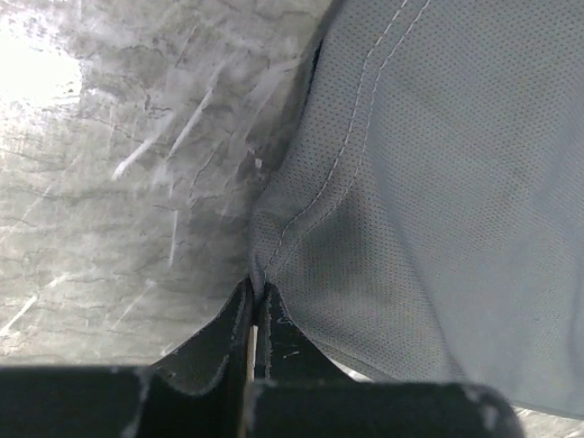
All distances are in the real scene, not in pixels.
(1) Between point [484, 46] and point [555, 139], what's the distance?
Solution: Around 1.8 in.
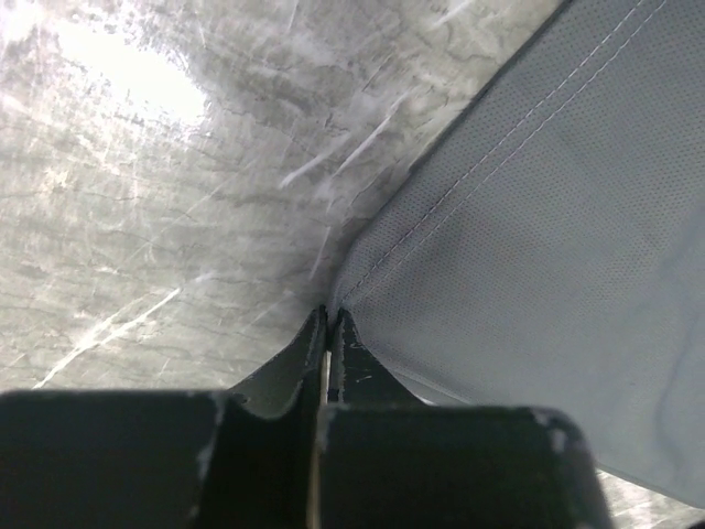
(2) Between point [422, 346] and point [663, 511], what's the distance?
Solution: Around 11.2 in.
